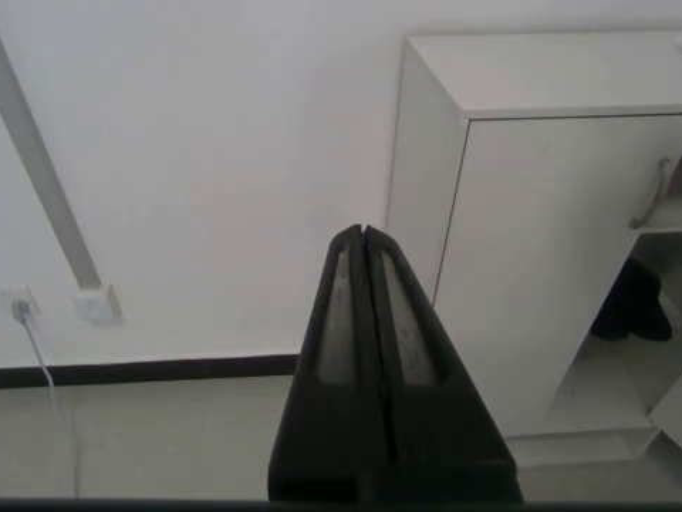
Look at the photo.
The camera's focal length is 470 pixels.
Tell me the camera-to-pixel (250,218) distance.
About 77.2 cm.
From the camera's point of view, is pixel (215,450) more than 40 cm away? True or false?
True.
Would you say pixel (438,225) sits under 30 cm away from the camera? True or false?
False.
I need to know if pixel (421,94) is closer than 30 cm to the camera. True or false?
False.
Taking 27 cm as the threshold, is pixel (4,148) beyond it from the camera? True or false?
True.
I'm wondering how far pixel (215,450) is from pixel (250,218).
About 48.3 cm.
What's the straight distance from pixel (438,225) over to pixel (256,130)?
About 32.1 cm.
